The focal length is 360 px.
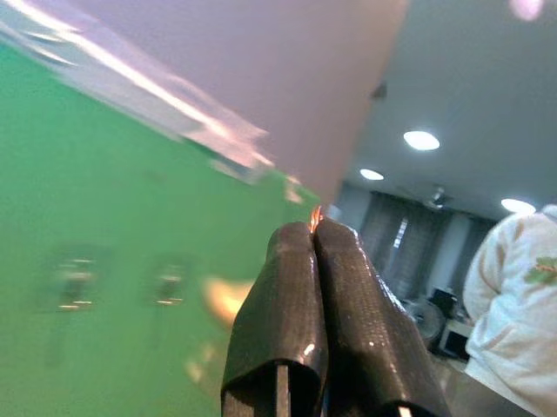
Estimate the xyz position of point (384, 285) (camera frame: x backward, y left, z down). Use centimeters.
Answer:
(-6.6, -1.9, 1.5)

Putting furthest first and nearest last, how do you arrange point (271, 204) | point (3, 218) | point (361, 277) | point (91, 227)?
point (271, 204) → point (91, 227) → point (3, 218) → point (361, 277)

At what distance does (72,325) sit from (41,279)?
0.05 m

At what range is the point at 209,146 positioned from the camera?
1.090 feet

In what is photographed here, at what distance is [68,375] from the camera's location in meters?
0.27

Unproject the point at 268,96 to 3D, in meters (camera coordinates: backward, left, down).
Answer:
(-0.424, 0.016, -0.133)

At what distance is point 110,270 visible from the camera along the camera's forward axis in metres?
0.27

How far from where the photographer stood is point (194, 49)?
1.039 feet

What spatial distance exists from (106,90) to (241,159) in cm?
15.8

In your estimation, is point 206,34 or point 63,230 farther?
point 206,34

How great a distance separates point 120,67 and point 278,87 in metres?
0.23

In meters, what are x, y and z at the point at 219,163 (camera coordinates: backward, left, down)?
(-0.348, 0.060, -0.043)

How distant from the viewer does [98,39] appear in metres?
0.23

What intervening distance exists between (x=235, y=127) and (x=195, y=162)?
6.9 centimetres

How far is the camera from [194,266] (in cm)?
34.8

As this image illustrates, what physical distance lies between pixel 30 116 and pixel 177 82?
0.399 ft

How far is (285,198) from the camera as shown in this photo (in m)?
0.47

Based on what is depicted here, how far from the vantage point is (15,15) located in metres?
0.19

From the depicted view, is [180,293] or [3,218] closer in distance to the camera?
[3,218]

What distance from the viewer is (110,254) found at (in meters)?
0.27

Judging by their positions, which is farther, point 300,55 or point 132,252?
point 300,55

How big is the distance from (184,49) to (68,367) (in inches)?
10.74

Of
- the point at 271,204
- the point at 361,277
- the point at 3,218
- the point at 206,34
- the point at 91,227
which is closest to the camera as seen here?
the point at 361,277
